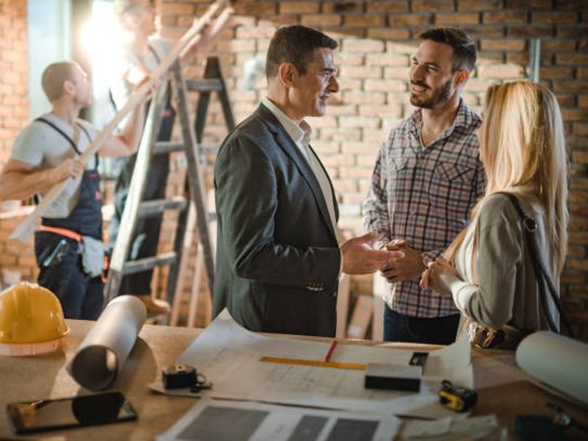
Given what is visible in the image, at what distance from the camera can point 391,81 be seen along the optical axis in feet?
14.9

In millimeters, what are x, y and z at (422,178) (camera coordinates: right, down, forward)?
(477, -155, 2647)

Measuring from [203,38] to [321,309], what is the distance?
2.44m

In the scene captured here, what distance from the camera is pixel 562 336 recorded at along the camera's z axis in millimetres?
1528

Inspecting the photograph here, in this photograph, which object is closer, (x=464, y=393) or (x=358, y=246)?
(x=464, y=393)

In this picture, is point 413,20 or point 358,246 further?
point 413,20

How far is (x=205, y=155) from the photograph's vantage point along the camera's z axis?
14.0 ft

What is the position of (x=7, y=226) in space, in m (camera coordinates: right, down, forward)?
(-1.96, 0.04, 4.81)

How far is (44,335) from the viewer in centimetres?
165

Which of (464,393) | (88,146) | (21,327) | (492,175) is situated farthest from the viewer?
(88,146)

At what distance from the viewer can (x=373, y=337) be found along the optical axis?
4550mm

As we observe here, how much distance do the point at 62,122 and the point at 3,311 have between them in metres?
2.01

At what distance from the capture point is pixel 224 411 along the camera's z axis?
1334 millimetres

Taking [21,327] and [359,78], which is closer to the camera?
[21,327]

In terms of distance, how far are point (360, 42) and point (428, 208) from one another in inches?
86.9

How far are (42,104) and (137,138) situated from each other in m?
1.47

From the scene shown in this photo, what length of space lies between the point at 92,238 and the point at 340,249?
180 centimetres

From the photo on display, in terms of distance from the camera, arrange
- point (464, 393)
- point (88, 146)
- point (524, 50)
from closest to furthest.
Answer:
point (464, 393) < point (88, 146) < point (524, 50)

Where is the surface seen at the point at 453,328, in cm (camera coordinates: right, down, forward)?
(60, 41, 268)

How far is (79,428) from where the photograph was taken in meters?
1.27

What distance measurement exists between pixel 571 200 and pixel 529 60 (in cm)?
89

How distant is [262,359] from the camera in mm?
1612

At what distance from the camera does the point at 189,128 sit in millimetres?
3870
